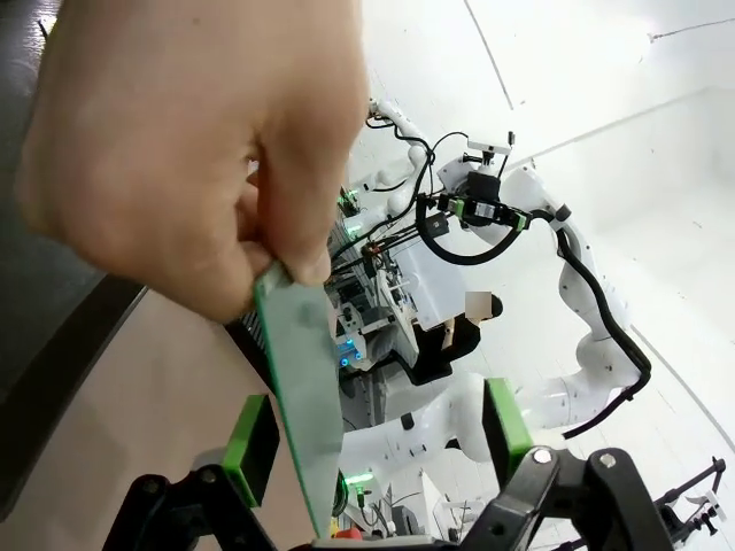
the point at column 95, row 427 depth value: 0.23 m
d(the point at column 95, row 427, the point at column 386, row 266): 2.47 m
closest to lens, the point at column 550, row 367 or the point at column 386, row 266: the point at column 386, row 266
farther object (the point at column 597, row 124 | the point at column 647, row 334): the point at column 597, row 124
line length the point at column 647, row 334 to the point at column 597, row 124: 2.37 m
